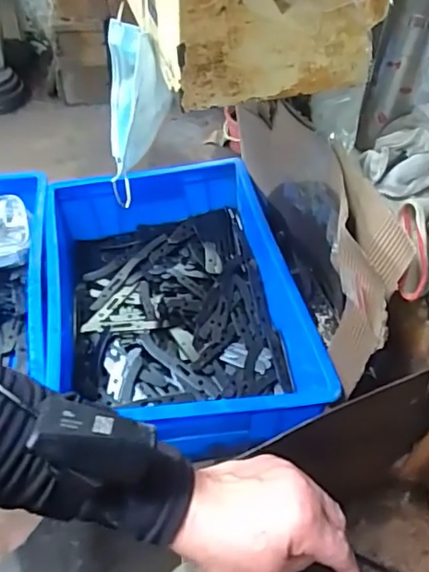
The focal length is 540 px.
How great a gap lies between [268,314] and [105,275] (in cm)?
24.1

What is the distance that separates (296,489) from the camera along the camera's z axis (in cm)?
40.2

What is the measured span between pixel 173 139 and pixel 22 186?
1404 mm

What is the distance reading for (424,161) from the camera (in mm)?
542

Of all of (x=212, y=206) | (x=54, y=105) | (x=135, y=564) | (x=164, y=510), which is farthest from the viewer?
(x=54, y=105)

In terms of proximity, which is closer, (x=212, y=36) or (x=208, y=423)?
(x=212, y=36)

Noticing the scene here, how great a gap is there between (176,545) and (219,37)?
0.370 meters

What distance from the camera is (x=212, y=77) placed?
451 millimetres

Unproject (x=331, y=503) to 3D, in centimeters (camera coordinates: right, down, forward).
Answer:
(8.7, 15.1, 42.6)

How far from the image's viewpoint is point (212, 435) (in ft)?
1.982

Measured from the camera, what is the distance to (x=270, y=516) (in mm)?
393

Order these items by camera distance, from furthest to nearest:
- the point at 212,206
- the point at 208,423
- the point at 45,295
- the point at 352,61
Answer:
the point at 212,206 → the point at 45,295 → the point at 208,423 → the point at 352,61

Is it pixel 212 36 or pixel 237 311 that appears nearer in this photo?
pixel 212 36

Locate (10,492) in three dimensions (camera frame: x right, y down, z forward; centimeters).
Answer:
(-12.2, 11.9, 37.5)

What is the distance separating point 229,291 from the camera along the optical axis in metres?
0.777

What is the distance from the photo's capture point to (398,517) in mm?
631

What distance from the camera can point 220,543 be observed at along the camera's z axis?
0.390 meters

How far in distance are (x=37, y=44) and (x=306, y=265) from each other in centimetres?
204.1

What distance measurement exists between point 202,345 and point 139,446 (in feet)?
1.242

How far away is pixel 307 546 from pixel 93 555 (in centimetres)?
96.0

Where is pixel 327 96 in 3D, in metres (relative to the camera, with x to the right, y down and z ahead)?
(0.117, -0.198, 0.526)

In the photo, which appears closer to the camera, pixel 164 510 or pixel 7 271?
pixel 164 510

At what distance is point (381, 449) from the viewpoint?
56.8 centimetres
